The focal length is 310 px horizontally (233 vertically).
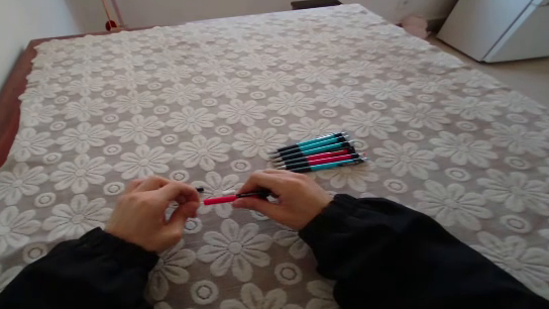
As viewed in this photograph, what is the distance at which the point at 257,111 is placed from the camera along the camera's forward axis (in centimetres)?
56.6

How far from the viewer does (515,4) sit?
1.728 metres

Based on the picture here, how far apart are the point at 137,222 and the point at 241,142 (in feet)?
0.795

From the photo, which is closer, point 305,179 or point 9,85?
point 305,179

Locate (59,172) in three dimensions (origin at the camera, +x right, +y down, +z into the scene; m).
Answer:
(-0.331, 0.039, 0.434)

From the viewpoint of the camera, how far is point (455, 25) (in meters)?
2.118

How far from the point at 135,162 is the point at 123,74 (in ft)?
1.069

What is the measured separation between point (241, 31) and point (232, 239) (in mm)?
710

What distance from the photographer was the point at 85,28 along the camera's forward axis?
144.0 cm

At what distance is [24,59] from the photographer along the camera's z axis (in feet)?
2.212

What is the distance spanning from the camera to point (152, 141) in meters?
0.498

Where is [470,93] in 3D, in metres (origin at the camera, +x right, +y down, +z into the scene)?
(0.354, -0.151, 0.646)

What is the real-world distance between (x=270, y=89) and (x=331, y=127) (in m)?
0.166

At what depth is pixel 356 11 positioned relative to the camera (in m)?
0.932

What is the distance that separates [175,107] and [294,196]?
0.344 m

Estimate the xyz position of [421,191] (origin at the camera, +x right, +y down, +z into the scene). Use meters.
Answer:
(0.193, 0.066, 0.469)

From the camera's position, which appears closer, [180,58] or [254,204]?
[254,204]

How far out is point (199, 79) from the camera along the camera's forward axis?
0.630 metres

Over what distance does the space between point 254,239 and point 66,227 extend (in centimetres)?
24.7

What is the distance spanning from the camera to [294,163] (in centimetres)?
47.4
